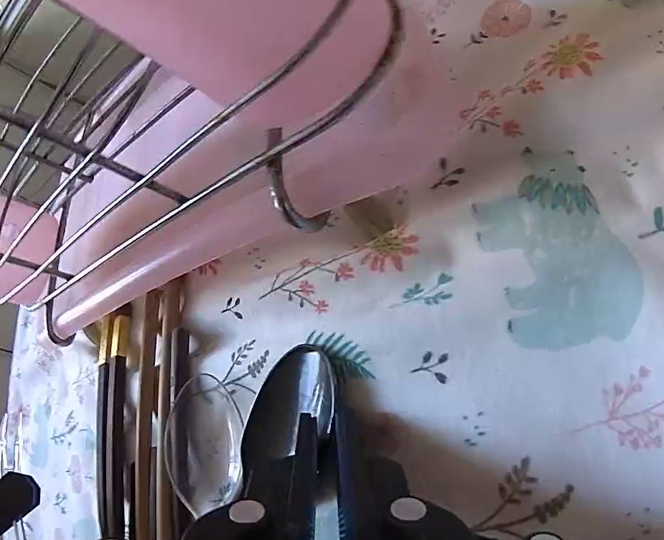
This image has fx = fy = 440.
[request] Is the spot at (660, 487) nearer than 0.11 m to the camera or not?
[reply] yes
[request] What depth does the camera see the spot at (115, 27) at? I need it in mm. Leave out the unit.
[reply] 83
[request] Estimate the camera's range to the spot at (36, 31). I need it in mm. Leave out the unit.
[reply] 801
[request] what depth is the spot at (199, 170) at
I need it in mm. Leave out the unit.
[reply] 144
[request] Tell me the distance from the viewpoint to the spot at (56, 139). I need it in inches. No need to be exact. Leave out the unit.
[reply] 4
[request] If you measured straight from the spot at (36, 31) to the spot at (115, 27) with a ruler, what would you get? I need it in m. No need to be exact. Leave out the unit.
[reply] 1.13
